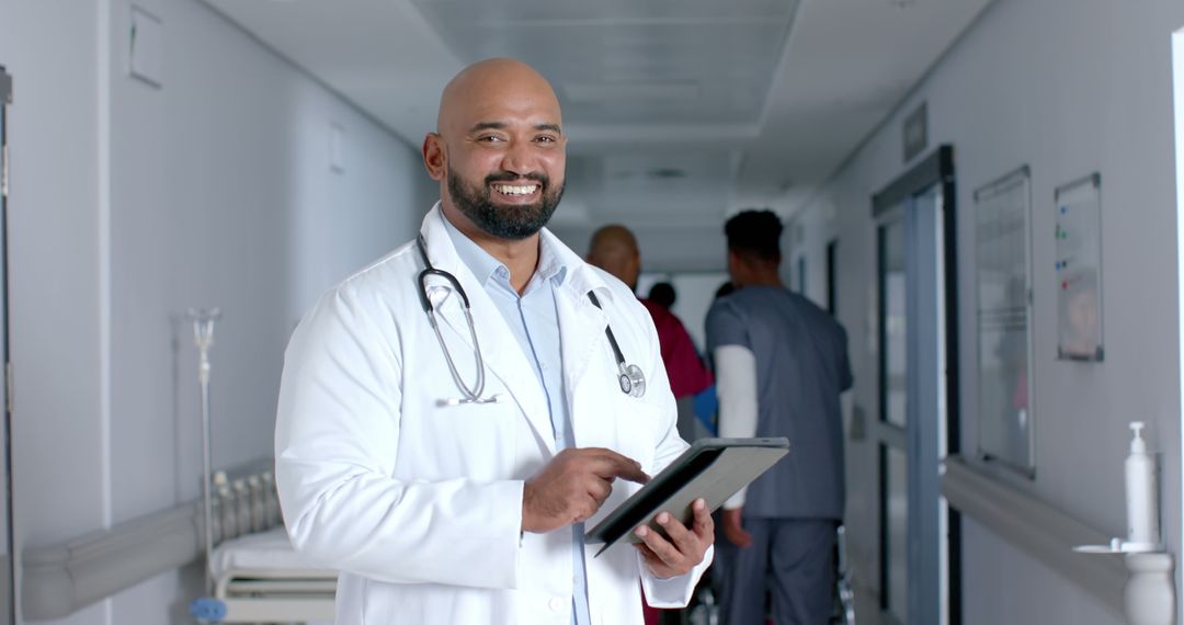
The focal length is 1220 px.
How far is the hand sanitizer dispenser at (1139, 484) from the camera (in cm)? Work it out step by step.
Edges: (1140, 420), (1145, 548)
Real size ≈ 26.1 cm
Size in pixels = sqrt((1145 - 1140)^2 + (548 - 420)^2) = 128 px
Depth = focal length * real size / size in pixels = 1220 * 26.1 / 128 = 248.8 cm
